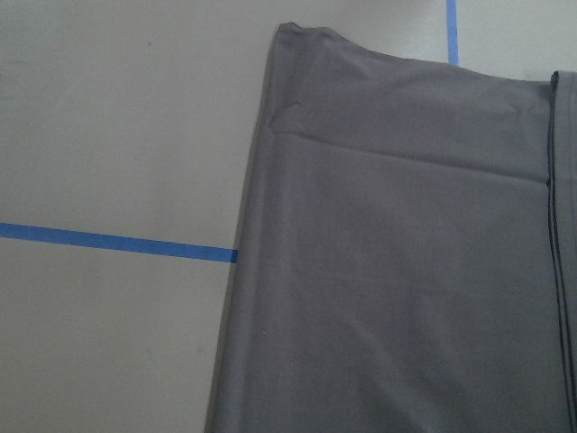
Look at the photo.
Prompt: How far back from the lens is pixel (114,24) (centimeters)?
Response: That's 34.5 centimeters.

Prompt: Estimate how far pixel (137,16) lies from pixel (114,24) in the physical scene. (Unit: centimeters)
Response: 2.0 centimeters

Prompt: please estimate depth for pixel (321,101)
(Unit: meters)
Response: Somewhere near 0.358 meters.

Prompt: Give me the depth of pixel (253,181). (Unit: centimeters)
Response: Estimated at 32.9 centimeters.

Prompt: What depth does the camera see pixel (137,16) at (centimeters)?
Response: Pixel (137,16) sits about 35.0 centimeters away.

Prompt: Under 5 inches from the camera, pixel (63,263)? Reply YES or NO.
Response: NO

